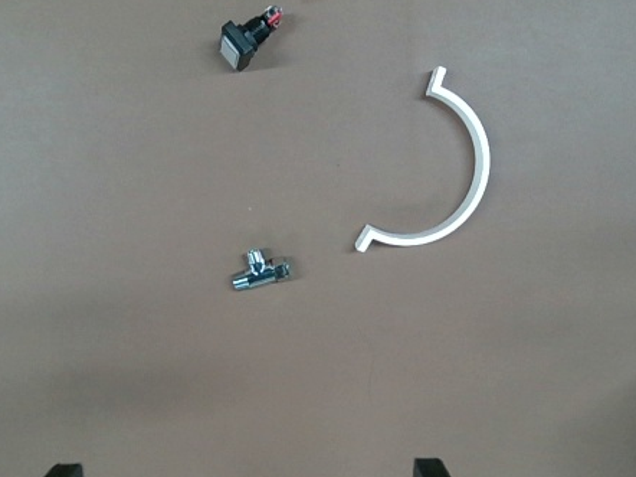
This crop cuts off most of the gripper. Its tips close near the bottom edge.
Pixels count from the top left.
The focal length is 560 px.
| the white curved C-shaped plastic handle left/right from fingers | right by 3.7 inches |
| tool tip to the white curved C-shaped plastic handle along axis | 16.1 inches |
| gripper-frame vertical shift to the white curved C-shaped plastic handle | up by 2.1 inches |
